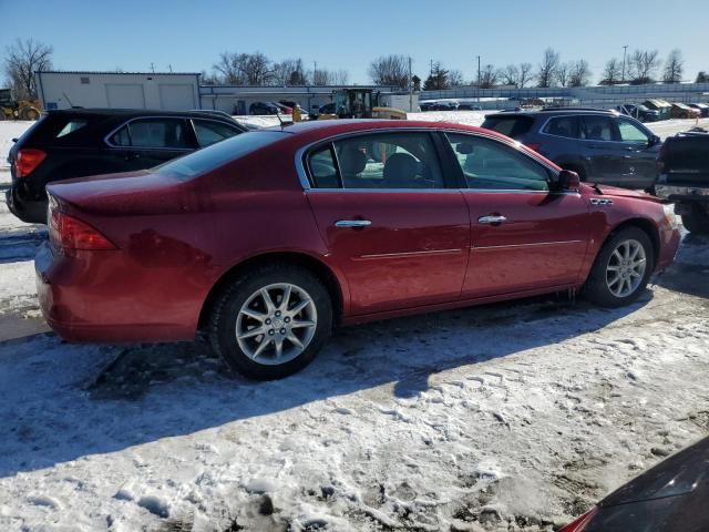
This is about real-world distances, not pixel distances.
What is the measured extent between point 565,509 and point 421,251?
5.99 ft

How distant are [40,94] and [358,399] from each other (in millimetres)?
39653

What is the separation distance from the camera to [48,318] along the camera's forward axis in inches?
129

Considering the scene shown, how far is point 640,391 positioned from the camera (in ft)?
11.3

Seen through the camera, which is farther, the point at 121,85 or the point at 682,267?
the point at 121,85

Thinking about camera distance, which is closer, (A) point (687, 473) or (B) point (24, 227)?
(A) point (687, 473)

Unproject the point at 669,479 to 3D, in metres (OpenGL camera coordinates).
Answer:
(0.97, -0.65, -1.79)

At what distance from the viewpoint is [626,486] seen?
6.15ft

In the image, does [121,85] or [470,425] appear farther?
[121,85]

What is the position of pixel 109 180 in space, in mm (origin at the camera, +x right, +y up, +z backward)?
(-1564, 547, -3727)

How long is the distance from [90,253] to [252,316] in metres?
0.94

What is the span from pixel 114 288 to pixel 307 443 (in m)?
1.32

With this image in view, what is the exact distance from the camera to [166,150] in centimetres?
740

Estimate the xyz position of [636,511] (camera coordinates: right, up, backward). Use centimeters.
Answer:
(80, -70, -167)

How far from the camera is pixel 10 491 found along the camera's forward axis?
253 cm

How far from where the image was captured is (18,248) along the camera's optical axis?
7000 mm

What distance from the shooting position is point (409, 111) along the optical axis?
51375 millimetres

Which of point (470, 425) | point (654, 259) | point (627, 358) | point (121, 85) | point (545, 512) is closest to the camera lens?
point (545, 512)

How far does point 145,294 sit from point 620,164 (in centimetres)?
915

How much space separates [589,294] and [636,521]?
11.4 ft

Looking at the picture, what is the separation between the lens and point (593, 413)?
10.6 ft

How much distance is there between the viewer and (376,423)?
3104 millimetres

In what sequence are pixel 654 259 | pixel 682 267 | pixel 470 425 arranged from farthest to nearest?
pixel 682 267, pixel 654 259, pixel 470 425
